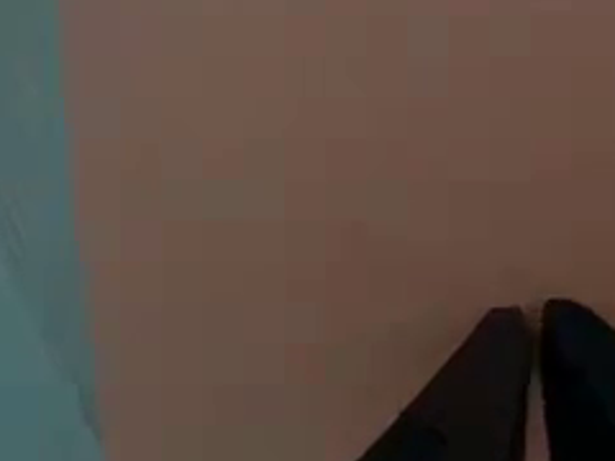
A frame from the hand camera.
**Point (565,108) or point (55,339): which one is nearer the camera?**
Of point (565,108) and point (55,339), the one in front from the camera's view is point (565,108).

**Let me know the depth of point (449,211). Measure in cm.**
Point (449,211) is at a depth of 11.1 cm.

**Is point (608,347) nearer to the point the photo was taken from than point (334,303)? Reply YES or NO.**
YES

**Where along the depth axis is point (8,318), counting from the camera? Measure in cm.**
As far as I can tell, point (8,318) is 12.5 cm from the camera.

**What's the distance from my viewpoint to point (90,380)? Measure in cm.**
Relative to the camera, point (90,380) sits at a depth of 12.6 cm.

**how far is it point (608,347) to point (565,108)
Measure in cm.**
The vector from point (608,347) to point (565,108) has a length of 3.4 cm.

